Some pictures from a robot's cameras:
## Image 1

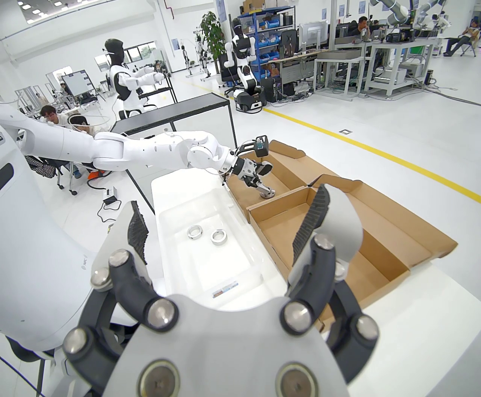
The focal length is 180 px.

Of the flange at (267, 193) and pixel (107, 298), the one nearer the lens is pixel (107, 298).
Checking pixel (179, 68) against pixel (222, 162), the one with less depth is pixel (222, 162).
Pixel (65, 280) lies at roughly 33 cm from the camera.
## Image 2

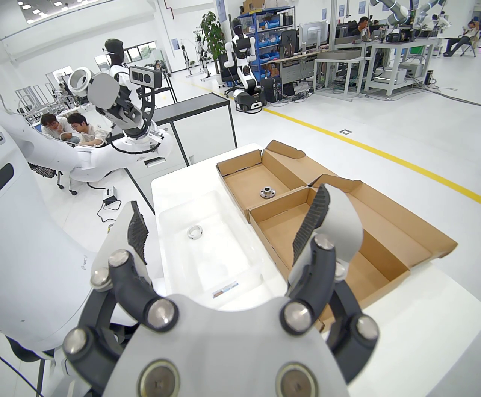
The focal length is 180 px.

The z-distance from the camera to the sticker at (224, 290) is 44 cm.
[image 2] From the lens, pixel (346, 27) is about 378 cm away.
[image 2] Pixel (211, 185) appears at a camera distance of 78 cm.
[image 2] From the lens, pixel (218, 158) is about 95 cm away.
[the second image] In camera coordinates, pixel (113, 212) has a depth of 186 cm.
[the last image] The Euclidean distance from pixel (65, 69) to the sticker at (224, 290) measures 740 cm.
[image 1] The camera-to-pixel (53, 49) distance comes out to 449 cm.
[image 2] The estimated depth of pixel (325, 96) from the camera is 362 cm.
